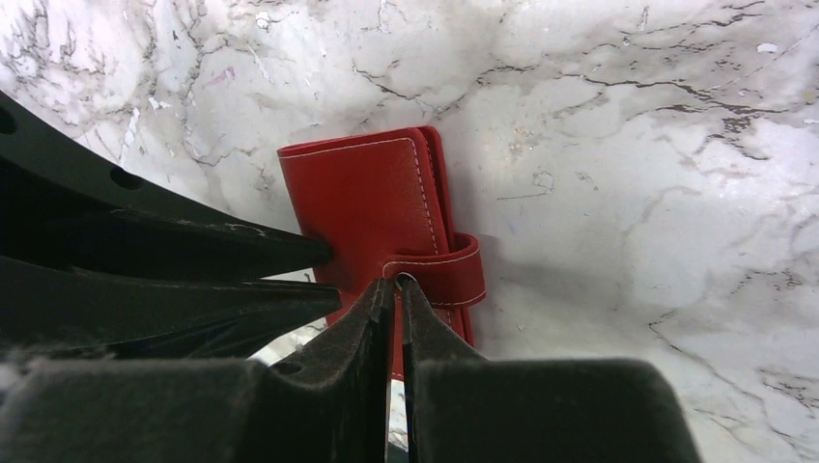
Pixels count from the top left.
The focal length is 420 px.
Should the jaws be shifted right to match up with the red card holder at (365, 180)?
A) No
B) Yes
A) No
What depth does the camera see the red card holder at (365, 180) at?
A) 38 cm
B) 24 cm
C) 15 cm
C) 15 cm
